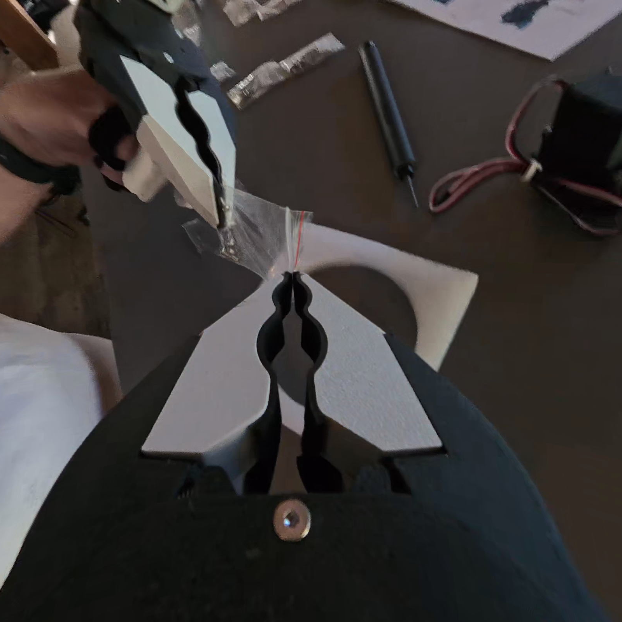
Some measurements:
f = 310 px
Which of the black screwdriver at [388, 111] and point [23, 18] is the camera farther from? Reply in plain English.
Depth comparison of the black screwdriver at [388, 111] and point [23, 18]: the farther is point [23, 18].
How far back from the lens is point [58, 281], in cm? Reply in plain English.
Point [58, 281] lies at roughly 198.0 cm from the camera.
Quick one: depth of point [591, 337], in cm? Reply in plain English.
From the viewpoint of this photo, point [591, 337] is 15.7 cm away.
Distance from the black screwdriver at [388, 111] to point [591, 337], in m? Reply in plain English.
The black screwdriver at [388, 111] lies at a distance from point [591, 337] of about 0.196 m.
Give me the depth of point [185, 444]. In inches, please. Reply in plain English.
Point [185, 444] sits 2.6 in from the camera.
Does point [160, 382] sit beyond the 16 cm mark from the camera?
No
